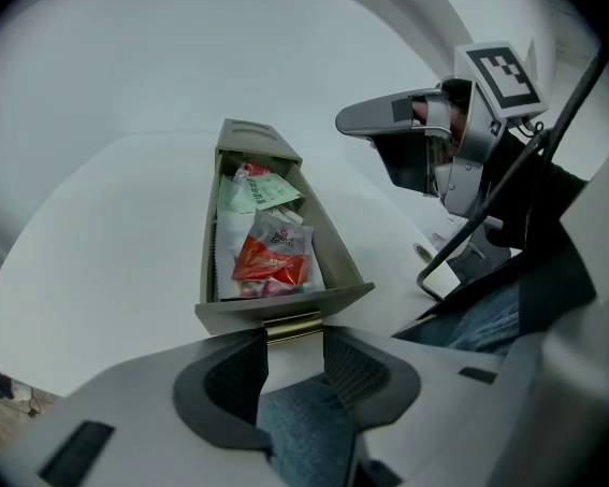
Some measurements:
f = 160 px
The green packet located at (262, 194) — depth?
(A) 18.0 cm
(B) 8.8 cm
A
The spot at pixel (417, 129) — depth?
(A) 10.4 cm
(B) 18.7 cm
A
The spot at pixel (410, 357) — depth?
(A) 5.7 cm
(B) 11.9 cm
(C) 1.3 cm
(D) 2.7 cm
A
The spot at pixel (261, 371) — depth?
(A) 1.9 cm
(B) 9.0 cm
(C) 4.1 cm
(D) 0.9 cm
B
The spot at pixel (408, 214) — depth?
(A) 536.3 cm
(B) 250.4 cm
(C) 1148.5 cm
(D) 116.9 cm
D
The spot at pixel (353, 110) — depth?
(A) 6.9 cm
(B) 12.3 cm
B
